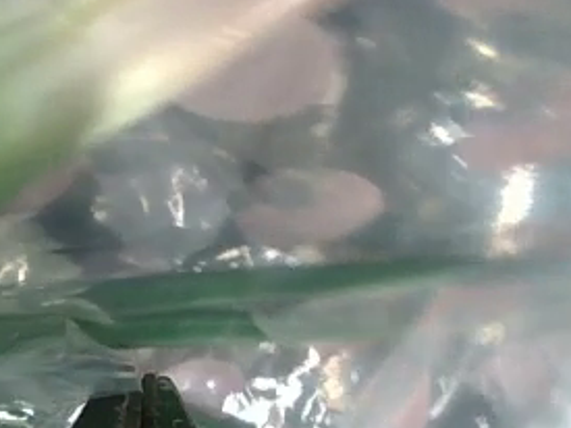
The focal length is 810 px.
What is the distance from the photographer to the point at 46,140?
0.377 feet

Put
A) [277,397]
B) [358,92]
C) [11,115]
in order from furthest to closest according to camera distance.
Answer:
[277,397], [358,92], [11,115]

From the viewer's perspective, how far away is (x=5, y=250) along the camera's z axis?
0.13 m

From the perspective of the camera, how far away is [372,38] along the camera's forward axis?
0.444 feet

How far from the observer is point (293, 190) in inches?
5.63

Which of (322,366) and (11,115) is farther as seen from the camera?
(322,366)

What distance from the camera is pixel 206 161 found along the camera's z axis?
13.2 cm

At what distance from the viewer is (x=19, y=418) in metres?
0.14

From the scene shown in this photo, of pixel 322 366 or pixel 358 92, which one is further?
pixel 322 366

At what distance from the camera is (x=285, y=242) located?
0.484 ft

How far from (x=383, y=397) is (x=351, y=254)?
44 millimetres

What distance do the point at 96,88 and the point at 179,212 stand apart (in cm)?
2.8

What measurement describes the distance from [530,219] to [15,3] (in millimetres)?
114

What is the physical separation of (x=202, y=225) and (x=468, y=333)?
0.253ft

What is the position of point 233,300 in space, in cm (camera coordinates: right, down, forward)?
(-1.0, 1.6, 14.7)

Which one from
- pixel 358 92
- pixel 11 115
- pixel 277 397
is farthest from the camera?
pixel 277 397

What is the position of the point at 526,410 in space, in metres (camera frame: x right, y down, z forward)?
(0.058, 0.049, 0.207)

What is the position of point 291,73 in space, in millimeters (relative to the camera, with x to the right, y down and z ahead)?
(0, -22, 130)

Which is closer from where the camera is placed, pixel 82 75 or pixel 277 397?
pixel 82 75

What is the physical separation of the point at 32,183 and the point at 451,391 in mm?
116

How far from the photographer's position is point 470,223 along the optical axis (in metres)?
0.17

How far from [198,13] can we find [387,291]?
7.5 centimetres

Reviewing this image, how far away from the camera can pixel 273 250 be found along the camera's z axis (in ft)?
0.48
